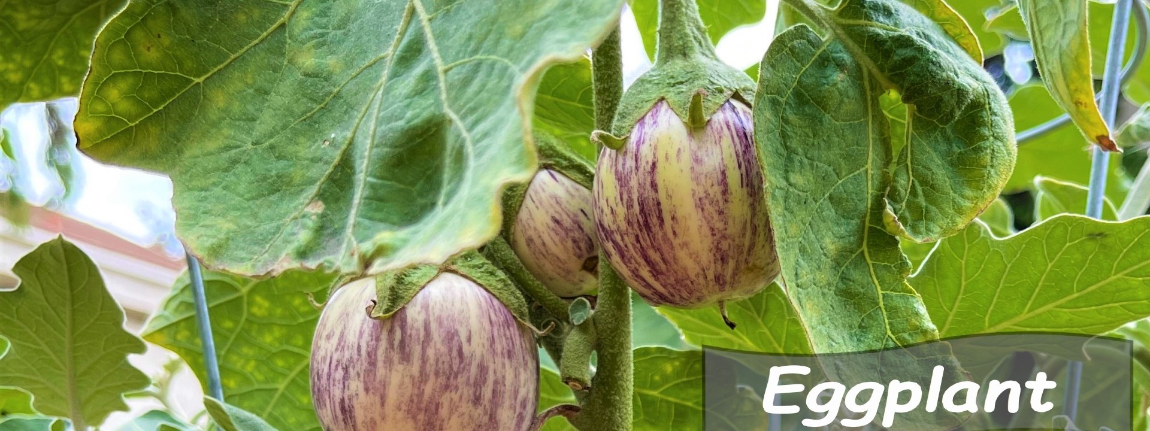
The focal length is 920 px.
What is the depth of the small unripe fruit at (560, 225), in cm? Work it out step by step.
Endpoints: (556, 171), (556, 295)
True size ≈ 4.6 cm
Size in the image = 295 − 171 = 124 px
Distance from the camera = focal length × true size ÷ size in the image = 920 × 4.6 ÷ 124 = 34.1 cm
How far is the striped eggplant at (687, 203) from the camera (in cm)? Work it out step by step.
Endpoints: (664, 101), (664, 306)
True size ≈ 6.3 cm
Size in the image = 306 − 101 = 205 px
Distance from the camera = focal length × true size ÷ size in the image = 920 × 6.3 ÷ 205 = 28.3 cm
